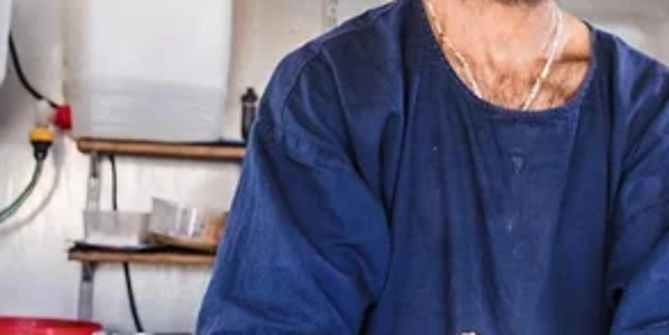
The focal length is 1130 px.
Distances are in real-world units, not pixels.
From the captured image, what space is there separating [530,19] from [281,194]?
0.40 meters

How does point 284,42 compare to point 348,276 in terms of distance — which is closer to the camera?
point 348,276

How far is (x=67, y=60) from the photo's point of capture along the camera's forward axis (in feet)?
8.82

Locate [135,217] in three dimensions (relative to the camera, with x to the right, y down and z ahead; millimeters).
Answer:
(-453, 113, 2697)

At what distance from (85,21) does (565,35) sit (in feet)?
4.73

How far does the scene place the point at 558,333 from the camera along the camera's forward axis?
1350 mm

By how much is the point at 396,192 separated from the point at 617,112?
30 centimetres

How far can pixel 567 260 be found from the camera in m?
1.36

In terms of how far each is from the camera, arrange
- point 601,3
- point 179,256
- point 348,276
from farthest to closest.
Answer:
1. point 601,3
2. point 179,256
3. point 348,276

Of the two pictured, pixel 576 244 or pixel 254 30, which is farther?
pixel 254 30

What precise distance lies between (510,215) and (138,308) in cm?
173

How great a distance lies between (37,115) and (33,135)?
12cm

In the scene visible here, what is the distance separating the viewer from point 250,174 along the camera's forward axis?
52.5 inches

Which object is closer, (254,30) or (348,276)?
(348,276)

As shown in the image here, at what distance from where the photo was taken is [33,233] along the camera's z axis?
288cm

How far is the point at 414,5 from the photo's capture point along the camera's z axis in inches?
57.5

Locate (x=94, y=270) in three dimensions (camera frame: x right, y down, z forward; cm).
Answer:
(-58, 25, 288)

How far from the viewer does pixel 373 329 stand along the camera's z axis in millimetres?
1349

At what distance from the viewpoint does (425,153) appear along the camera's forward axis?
136cm

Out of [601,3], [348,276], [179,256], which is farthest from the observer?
[601,3]

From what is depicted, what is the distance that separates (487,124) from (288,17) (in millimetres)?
1690

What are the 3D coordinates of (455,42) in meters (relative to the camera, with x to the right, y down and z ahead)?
(0.15, -0.16, 1.43)

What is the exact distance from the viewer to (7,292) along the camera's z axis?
287cm
